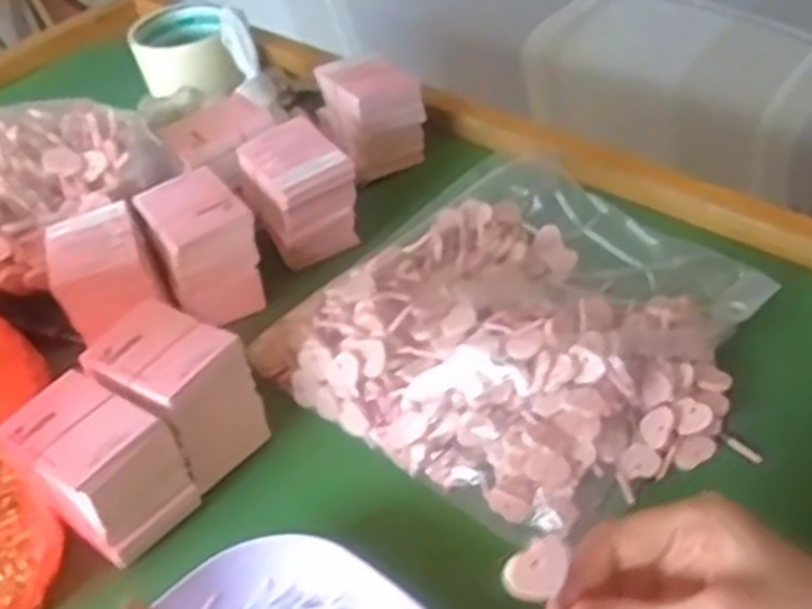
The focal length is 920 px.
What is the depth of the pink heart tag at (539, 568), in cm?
29.4
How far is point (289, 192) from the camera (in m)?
0.57
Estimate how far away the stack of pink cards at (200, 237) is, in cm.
57.3
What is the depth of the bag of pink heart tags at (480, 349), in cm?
51.0
